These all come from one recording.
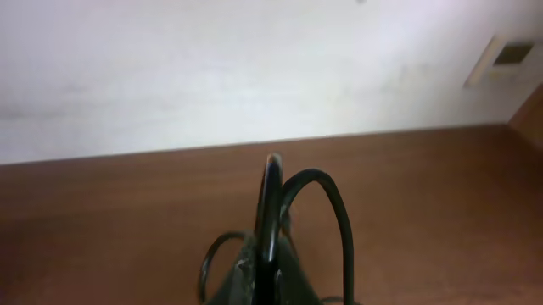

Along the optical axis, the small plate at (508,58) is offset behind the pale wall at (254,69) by 9 cm.
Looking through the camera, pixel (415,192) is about 60 cm away.
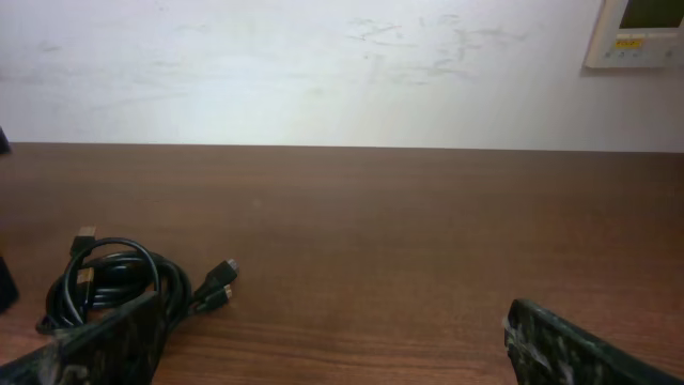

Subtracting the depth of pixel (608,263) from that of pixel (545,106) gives 21 cm.
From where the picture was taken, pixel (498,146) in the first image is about 73 cm away.
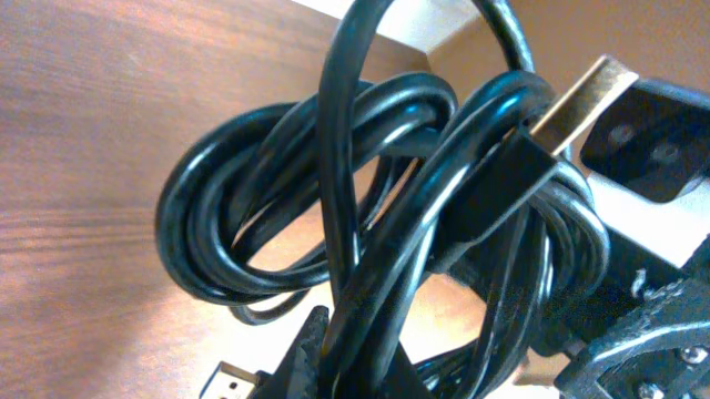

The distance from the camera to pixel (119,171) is 38 cm.
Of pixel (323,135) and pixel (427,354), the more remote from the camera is pixel (427,354).
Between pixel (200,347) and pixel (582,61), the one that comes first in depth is pixel (200,347).
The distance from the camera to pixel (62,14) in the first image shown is 42 cm.
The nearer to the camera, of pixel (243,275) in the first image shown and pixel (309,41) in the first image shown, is pixel (243,275) in the first image shown.
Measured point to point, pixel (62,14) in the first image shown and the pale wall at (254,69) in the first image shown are 32 cm apart.
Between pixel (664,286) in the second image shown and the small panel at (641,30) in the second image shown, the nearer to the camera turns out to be pixel (664,286) in the second image shown.
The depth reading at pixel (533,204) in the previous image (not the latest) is 45 cm.
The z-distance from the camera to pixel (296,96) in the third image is 59 cm.
